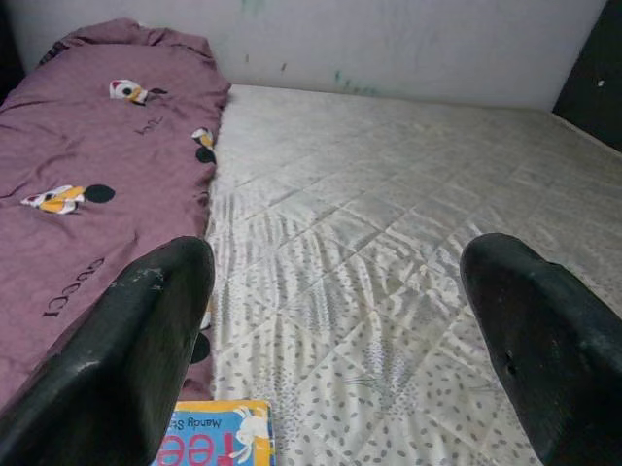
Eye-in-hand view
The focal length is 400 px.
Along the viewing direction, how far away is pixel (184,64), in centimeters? 107.1 cm
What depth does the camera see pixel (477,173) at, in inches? 37.9 in
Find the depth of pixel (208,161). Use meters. 0.788 m
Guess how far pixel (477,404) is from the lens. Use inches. 17.7 in
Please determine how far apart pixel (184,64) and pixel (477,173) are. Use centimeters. 82.3 cm
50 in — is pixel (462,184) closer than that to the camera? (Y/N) Y
